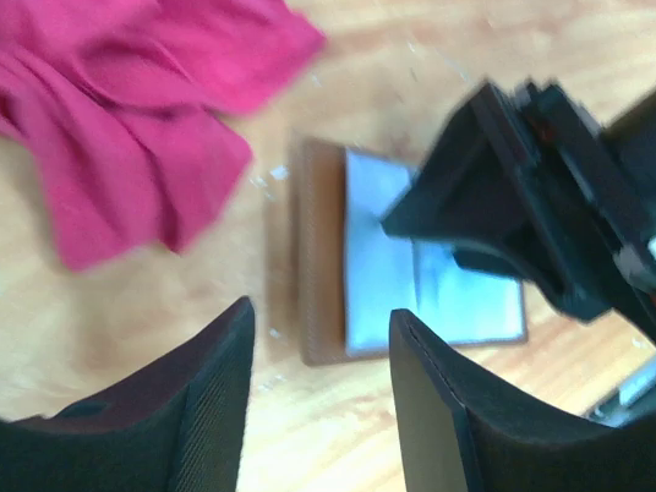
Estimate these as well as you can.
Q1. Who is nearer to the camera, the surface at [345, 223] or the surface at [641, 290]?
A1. the surface at [641, 290]

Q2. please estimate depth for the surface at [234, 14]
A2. 25 cm

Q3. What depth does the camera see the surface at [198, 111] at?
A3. 21 cm

